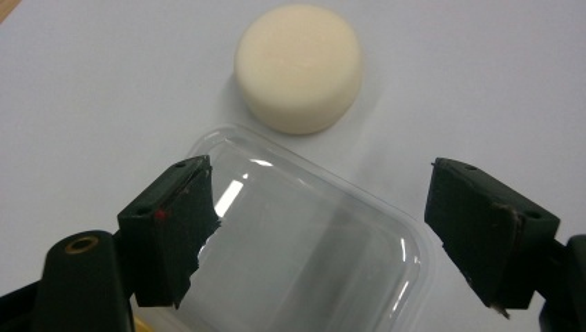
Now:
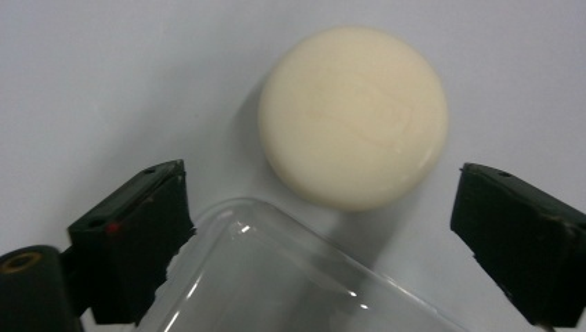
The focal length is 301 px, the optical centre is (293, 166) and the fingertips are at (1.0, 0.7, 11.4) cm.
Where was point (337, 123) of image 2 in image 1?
[281, 60]
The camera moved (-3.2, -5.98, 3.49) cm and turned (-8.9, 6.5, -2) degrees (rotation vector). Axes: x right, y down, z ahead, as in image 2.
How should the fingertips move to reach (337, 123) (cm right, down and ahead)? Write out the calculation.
Match in image 1: (281, 60)
Lens distortion: small
With the camera's turn undone = (281, 60) rotated by (8.9, -6.5, 2) degrees = (249, 1)
Shift in y = 1 - 123 = -122 px
Pixels from centre = 1 - 166 = -165 px
Depth = (focal length * move down - pixels from centre * move ahead) / shift = (301 * (-5.98) - (-165) * 3.49) / (-122) = (-1799.98 - (-575.85)) / (-122) = -1224.13 / (-122) = 10.0 cm
Right of the camera = (x - centre x) * depth / focal length = (337 - 293) * 10.0 / 301 = 1.5 cm
Down from the camera = (y - centre y) * depth / focal length = (123 - 166) * 10.0 / 301 = -1.4 cm
Offset = (right, down, depth) - fingertips = (1.5, -1.4, 10.0) - (1.0, 0.7, 11.4) = (0.5, -2.1, -1.4) cm
Would the fingertips close on that exact spot? no
